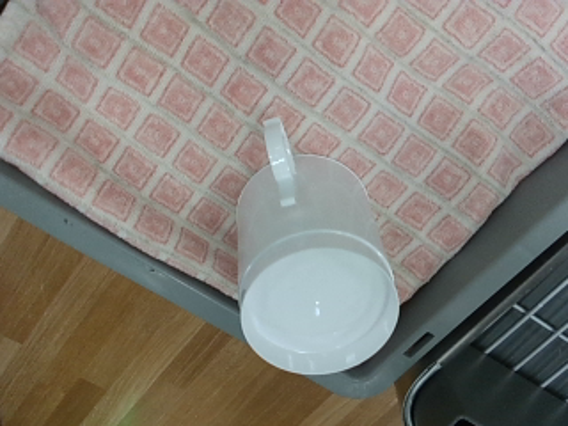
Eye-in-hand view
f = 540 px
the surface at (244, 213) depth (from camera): 26cm.
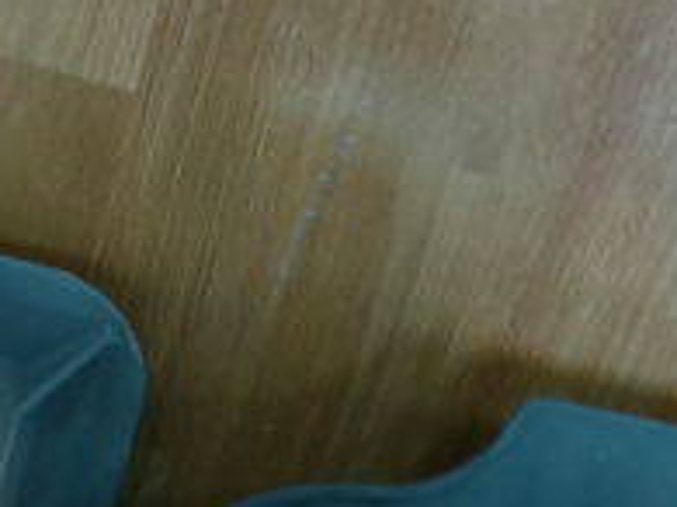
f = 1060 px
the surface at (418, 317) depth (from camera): 22cm.
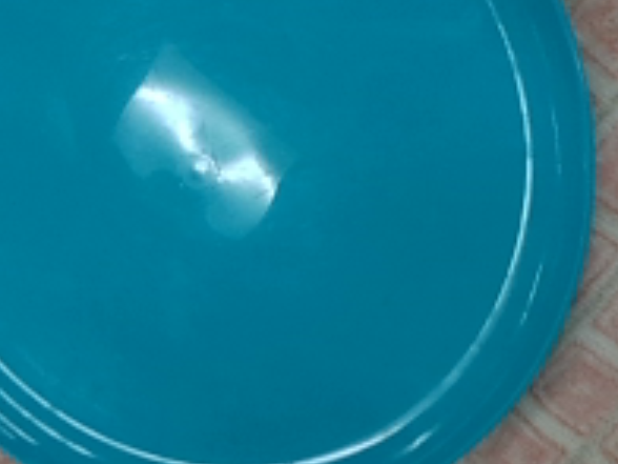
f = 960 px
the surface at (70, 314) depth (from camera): 24cm.
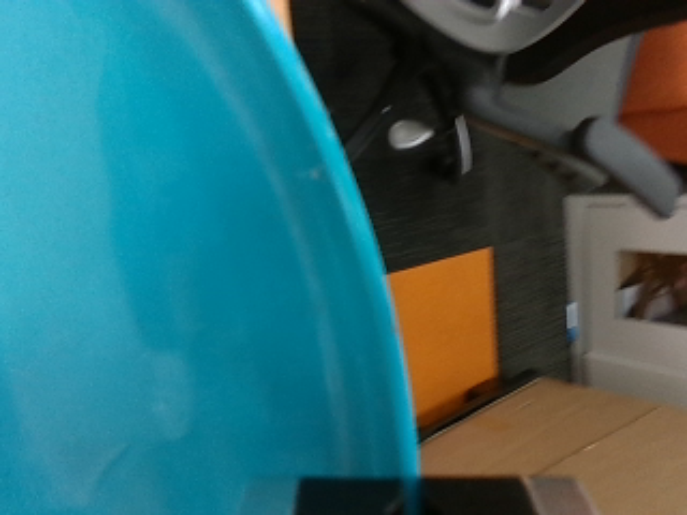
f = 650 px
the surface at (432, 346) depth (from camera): 160cm.
